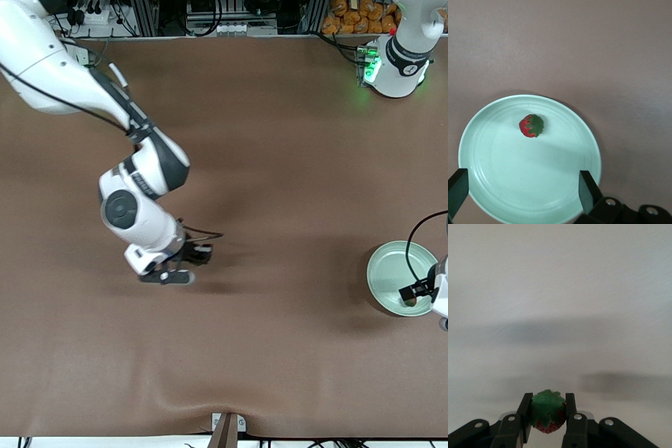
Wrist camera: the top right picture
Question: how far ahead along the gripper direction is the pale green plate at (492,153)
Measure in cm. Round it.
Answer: around 12 centimeters

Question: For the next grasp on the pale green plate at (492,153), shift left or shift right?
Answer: left

